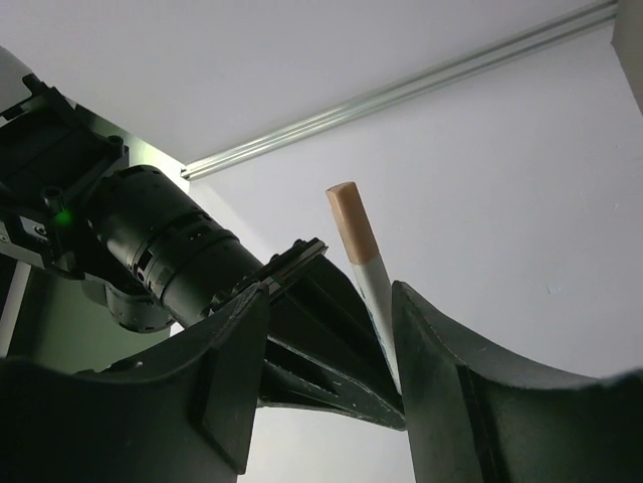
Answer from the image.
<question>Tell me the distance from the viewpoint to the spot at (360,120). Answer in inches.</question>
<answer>32.0 inches</answer>
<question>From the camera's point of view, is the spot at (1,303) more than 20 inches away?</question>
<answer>Yes</answer>
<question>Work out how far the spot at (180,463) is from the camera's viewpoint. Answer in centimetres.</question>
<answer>7.0 centimetres</answer>
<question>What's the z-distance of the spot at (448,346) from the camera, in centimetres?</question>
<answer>8.6 centimetres</answer>
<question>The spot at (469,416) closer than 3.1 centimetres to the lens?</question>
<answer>No</answer>
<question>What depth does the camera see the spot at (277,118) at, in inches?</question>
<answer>33.3 inches</answer>
